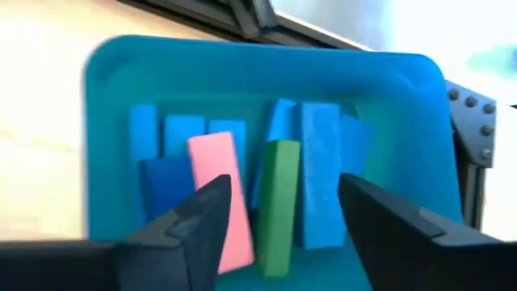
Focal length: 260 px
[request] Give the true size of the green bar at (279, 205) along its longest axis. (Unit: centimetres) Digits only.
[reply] 7.5
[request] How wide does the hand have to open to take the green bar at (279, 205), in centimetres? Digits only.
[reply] 2.0
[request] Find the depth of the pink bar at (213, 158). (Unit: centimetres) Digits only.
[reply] 14.8
